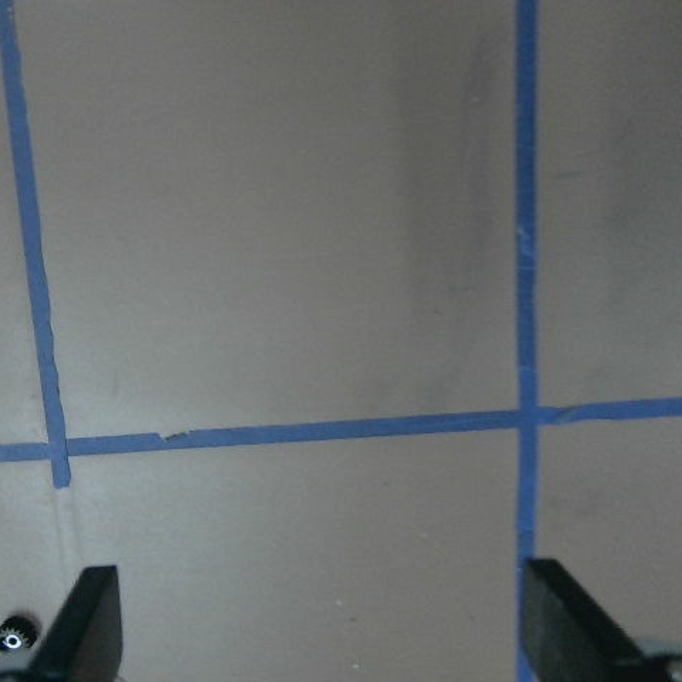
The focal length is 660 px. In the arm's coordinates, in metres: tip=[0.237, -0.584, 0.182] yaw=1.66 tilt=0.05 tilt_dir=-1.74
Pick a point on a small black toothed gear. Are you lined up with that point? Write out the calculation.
Small black toothed gear: at (16, 635)
Where the gripper would land: (307, 416)
Offset right in the image ≈ -0.164 m
Offset up in the image ≈ -0.122 m
Image right, in the arm's axes = (cos(yaw), sin(yaw)) = (cos(1.66), sin(1.66)) = (-0.089, 0.996)
Image up, in the arm's axes = (-sin(yaw), cos(yaw)) = (-0.996, -0.089)
Move = offset right · image right + offset up · image up = -0.164 · (-0.089, 0.996) + (-0.122) · (-0.996, -0.089) = (0.136, -0.152) m
Goal = tip + move = (0.237, -0.584) + (0.136, -0.152) = (0.373, -0.736) m
Length of the move = √(0.136² + (-0.152)²) = 0.204 m
Lined up (within 0.02 m)? 0.204 ≥ 0.02, so no
